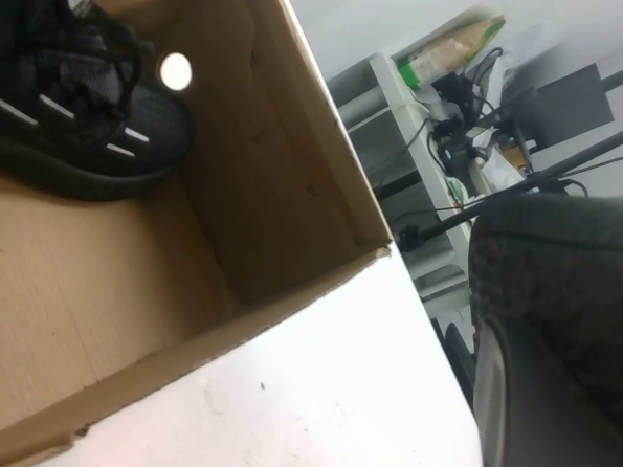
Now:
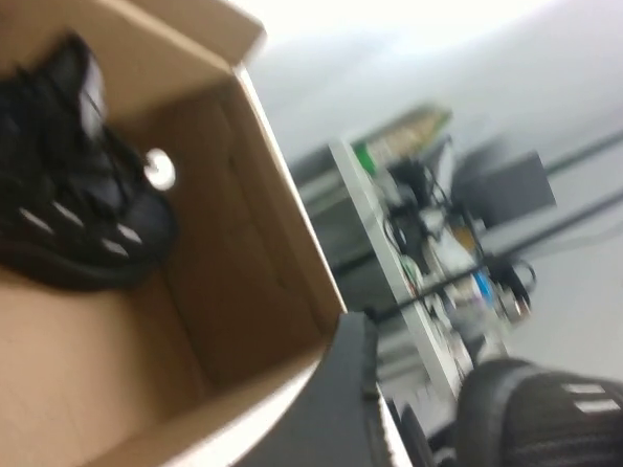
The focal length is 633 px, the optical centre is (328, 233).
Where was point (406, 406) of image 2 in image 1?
[450, 325]
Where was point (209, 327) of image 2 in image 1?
[236, 242]
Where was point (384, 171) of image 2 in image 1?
[429, 86]
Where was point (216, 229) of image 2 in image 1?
[238, 135]
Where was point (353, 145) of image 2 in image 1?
[395, 59]
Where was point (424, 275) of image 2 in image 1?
[471, 196]
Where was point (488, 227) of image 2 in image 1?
[539, 145]
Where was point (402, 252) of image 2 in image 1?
[448, 173]
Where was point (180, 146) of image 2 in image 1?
[196, 40]
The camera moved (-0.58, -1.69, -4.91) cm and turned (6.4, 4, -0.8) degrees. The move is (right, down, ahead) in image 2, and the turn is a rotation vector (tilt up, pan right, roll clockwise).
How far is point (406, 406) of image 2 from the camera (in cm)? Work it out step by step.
Same point in image 1: (450, 325)
Lens distortion: small
With the camera's turn undone = (450, 325) rotated by (-6.4, -4, 0.8) degrees = (405, 399)
Shift in y = 399 − 406 = -7 px, too small to triangulate
Depth ≈ 143.8 cm
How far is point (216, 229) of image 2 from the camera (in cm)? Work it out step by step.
Same point in image 1: (238, 135)
Lens distortion: small
With the camera's turn undone = (238, 135) rotated by (-6.4, -4, 0.8) degrees = (195, 204)
Shift in y = 204 − 229 = -25 px
Pixels from centre = 204 − 233 = -29 px
Depth = (focal length × move down − pixels from centre × move ahead) / shift = (633 × (-1.69) − (-29) × (-4.91)) / (-25) = (-1069.77 − 142.39) / (-25) = -1212.16 / (-25) = 48.5 cm
